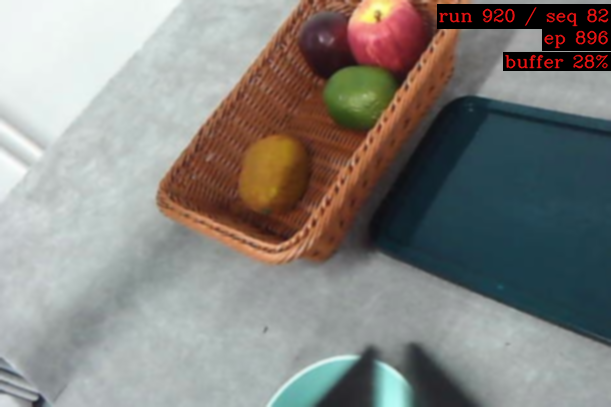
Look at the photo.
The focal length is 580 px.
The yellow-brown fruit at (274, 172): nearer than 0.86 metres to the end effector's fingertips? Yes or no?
yes
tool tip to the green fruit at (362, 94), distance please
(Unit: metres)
0.38
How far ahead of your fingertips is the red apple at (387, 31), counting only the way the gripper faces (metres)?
0.41
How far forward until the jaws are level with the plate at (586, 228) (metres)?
0.27
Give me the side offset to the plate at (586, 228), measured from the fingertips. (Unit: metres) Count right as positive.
0.13
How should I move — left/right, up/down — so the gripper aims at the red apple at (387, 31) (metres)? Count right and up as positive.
[0.00, 0.05]
